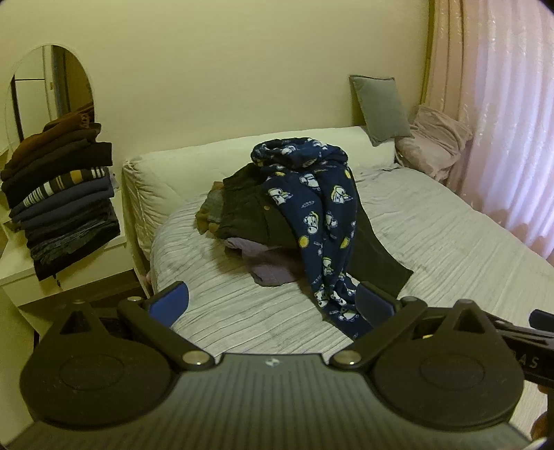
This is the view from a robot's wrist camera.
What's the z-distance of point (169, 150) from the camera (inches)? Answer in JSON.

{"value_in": 37.1}

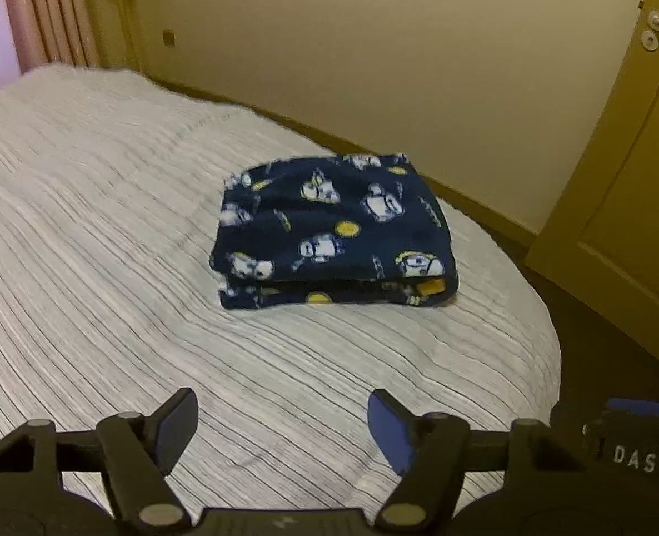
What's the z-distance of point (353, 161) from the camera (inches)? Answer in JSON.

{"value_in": 23.7}

